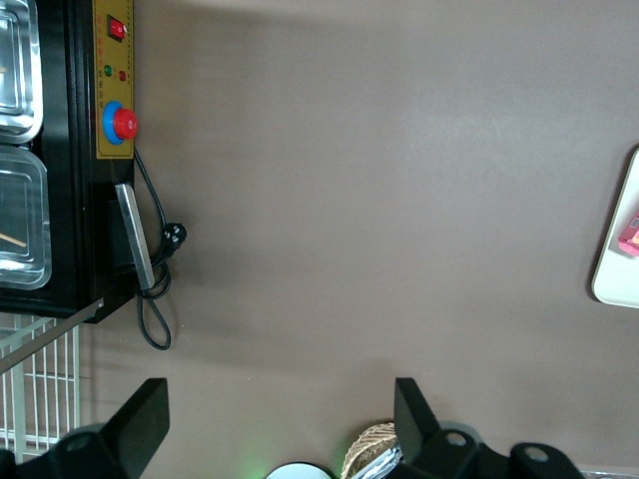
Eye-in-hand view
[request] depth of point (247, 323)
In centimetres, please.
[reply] 64.5 centimetres or so.
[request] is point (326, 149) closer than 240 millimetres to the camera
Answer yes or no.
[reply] No.
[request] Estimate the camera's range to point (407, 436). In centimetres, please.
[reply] It's 11.6 centimetres away.
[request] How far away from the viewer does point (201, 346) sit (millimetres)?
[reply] It's about 659 millimetres away.
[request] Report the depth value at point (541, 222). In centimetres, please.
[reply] Maybe 58.5 centimetres.
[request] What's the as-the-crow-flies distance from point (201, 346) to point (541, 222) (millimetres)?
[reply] I get 583 millimetres.
